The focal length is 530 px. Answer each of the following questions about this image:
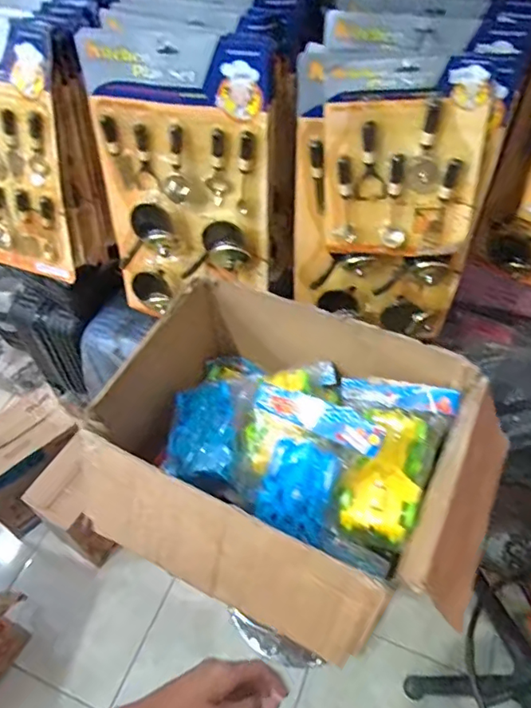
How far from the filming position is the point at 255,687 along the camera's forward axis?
502 mm

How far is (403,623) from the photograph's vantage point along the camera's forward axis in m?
1.235

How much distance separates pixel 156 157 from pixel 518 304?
84.2 centimetres

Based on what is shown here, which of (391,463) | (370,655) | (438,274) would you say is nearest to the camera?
(391,463)

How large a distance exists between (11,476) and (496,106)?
1302mm

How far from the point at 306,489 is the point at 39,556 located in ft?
3.581

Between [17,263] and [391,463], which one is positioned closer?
[391,463]

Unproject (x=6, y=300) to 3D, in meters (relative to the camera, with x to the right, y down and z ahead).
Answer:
(-0.721, -0.150, 1.467)

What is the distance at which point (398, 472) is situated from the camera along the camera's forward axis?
670mm

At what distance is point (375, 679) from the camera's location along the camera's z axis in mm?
1218

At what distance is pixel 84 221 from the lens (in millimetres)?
964

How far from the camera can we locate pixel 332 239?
0.844m

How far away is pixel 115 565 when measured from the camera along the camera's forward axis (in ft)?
4.571

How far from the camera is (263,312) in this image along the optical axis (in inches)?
32.27

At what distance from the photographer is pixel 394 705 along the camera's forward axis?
1.201m

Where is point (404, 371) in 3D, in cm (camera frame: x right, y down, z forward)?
(19.4, 2.4, 73.5)

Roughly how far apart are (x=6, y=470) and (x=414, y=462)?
1048 mm

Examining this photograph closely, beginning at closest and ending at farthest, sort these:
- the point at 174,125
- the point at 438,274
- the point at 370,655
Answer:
1. the point at 174,125
2. the point at 438,274
3. the point at 370,655

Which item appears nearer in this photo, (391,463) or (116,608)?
(391,463)

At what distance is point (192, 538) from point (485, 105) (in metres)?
0.653

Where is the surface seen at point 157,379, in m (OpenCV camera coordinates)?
(-0.159, 0.037, 0.779)

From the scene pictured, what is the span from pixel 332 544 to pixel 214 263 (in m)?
0.494

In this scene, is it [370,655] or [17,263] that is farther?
[370,655]
